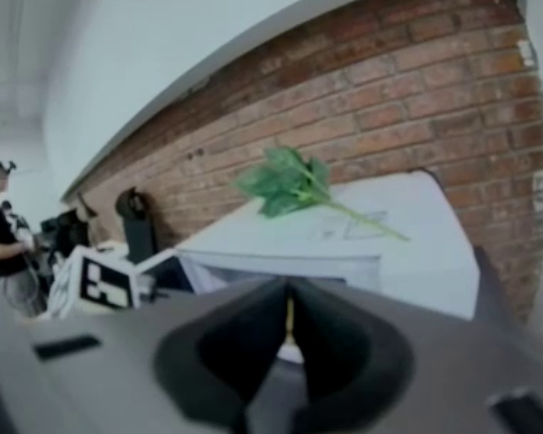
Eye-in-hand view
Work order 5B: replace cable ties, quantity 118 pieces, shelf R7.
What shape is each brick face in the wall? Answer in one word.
Rectangular
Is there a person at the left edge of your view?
Yes, there is.
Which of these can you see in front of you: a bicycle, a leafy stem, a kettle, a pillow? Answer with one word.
Stem
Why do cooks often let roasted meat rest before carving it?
Resting helps the meat hold on to its juices when it is cut.
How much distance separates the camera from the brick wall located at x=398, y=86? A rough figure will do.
roughly 38 centimeters
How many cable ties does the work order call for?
118 pieces
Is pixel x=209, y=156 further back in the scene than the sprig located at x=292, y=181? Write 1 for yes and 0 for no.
1
